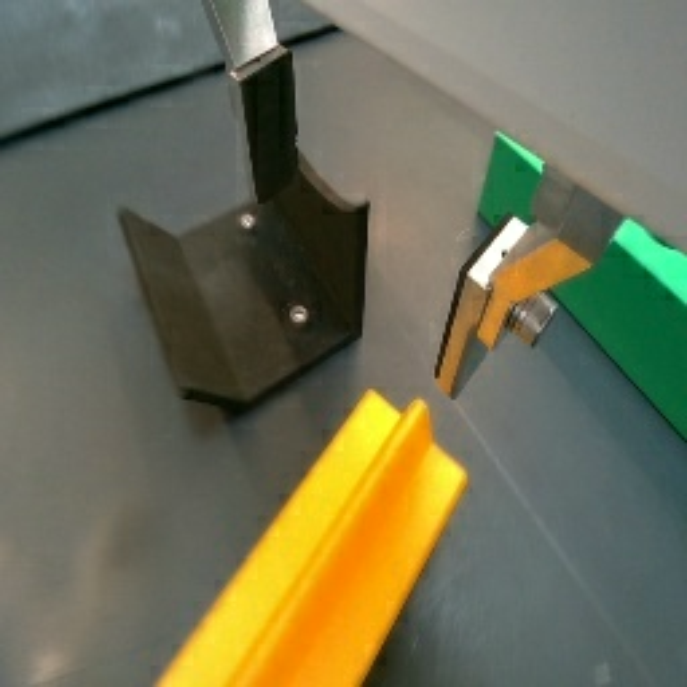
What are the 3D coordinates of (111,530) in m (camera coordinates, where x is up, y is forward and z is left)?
(-0.068, 0.202, 0.109)

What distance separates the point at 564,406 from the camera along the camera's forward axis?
0.233 meters

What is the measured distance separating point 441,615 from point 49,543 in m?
0.185

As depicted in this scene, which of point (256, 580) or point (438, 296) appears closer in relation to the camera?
point (256, 580)

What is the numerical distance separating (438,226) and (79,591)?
268 mm

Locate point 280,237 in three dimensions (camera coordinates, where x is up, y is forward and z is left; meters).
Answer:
(0.055, 0.288, 0.038)

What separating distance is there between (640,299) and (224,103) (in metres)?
0.346

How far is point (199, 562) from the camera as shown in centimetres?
19.5

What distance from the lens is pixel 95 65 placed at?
372 millimetres

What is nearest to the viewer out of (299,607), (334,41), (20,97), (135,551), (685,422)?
(299,607)

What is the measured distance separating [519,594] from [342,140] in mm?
284

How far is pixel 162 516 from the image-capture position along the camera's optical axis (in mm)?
205

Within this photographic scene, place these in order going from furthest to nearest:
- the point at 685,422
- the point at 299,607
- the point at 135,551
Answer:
the point at 685,422, the point at 135,551, the point at 299,607

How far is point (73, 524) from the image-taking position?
0.203 meters

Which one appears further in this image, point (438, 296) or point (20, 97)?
point (20, 97)

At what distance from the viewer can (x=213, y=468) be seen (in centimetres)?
21.7

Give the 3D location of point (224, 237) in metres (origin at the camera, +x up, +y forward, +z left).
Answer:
(0.055, 0.289, 0.077)

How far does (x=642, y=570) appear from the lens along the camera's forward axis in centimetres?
19.1

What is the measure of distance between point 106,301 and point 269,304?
109 millimetres

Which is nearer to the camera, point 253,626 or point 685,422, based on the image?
point 253,626

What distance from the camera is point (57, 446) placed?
22.3 cm

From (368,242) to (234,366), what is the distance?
118 mm

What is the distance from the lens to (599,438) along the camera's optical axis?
0.731 ft
